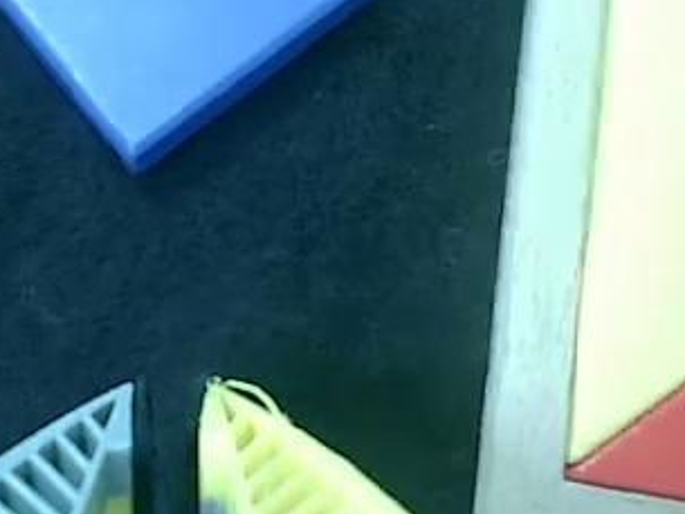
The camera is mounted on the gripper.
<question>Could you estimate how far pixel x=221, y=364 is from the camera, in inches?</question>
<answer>5.8 inches.</answer>
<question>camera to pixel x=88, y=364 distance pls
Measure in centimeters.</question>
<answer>14.7 centimeters.</answer>
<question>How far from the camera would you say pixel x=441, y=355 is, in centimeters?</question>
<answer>15.0 centimeters.</answer>
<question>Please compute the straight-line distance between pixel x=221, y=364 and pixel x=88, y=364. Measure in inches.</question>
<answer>0.8 inches.</answer>
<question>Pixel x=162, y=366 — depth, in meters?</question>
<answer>0.147 meters.</answer>
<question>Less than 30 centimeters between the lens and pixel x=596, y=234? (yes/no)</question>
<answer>Yes.</answer>
